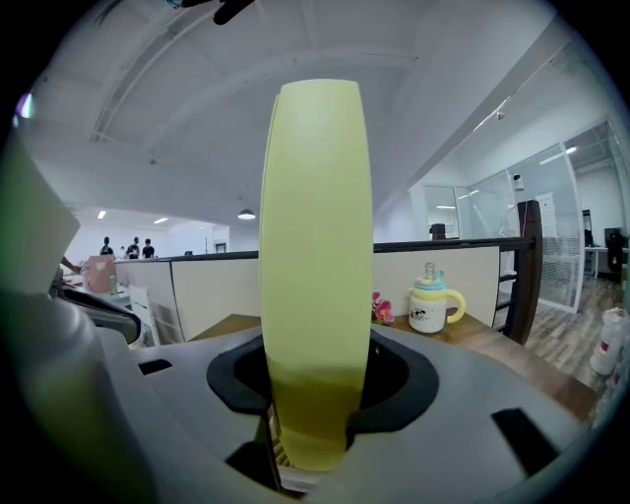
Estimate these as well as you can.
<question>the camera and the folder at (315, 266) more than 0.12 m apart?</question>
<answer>No</answer>
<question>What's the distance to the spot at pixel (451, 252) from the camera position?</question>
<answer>Approximately 0.485 m.</answer>
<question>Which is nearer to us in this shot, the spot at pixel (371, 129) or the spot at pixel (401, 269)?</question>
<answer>The nearer one is the spot at pixel (401, 269).</answer>
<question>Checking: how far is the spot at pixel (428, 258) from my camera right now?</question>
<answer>About 0.499 m.</answer>
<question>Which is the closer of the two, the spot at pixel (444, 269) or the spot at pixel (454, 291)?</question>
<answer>The spot at pixel (454, 291).</answer>
